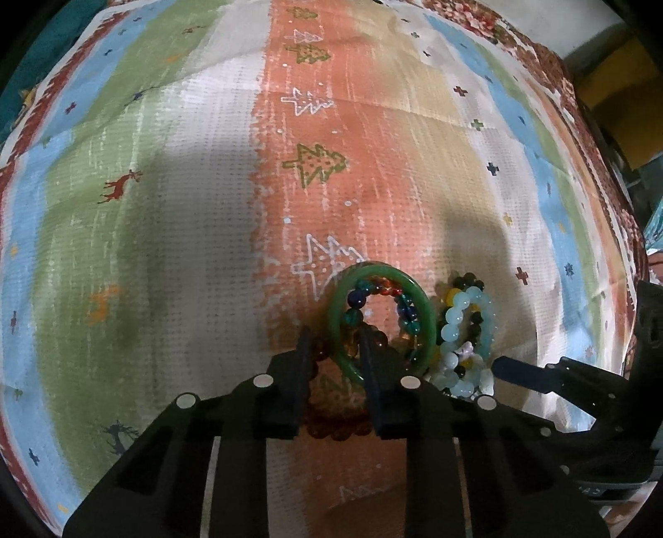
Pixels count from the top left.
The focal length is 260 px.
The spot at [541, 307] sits 19.1 centimetres from the camera.
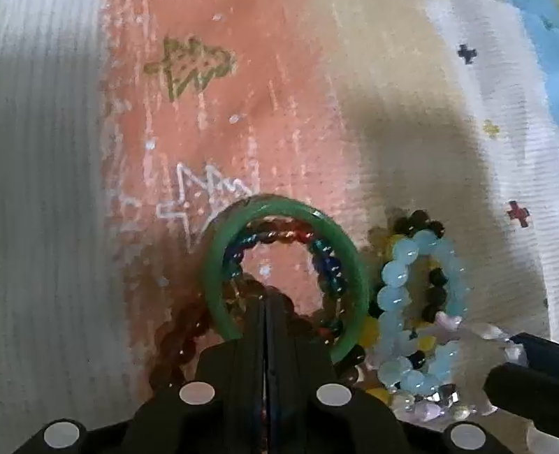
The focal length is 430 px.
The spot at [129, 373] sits 15.0 centimetres from the camera.
